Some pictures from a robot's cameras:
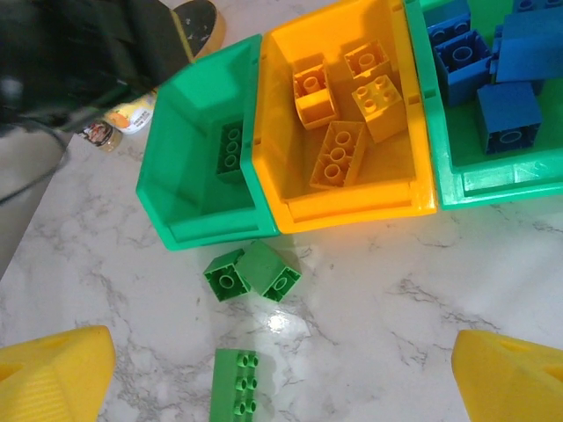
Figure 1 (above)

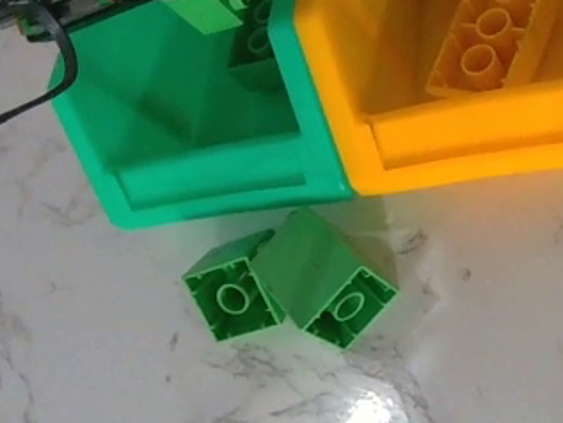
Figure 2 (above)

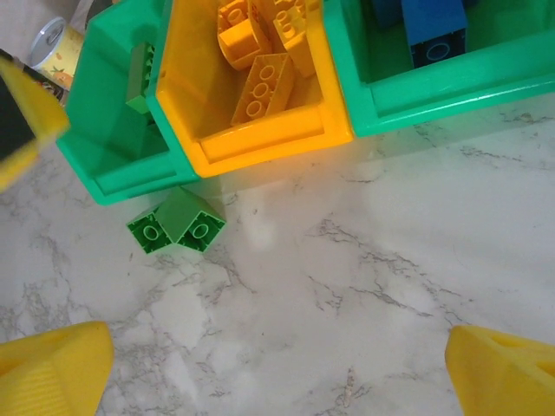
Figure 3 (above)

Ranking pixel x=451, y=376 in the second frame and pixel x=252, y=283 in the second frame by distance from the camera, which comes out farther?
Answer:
pixel x=252, y=283 in the second frame
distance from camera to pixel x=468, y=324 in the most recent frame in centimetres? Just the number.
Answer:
17.2
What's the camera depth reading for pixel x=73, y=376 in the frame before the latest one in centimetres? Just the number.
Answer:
34.0
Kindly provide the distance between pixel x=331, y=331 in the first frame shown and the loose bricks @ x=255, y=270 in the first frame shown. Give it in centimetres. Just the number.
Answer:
7.6
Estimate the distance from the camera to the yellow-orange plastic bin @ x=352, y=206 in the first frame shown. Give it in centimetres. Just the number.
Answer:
25.3
